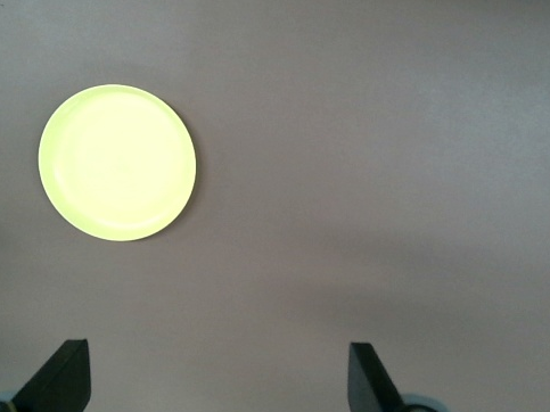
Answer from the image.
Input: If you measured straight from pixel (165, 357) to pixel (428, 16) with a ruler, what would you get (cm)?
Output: 52 centimetres or so.
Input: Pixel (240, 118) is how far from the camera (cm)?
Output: The camera is 52 centimetres from pixel (240, 118).
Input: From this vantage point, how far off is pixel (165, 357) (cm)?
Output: Somewhere near 56 centimetres.
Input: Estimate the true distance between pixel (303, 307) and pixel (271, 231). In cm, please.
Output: ~11 centimetres
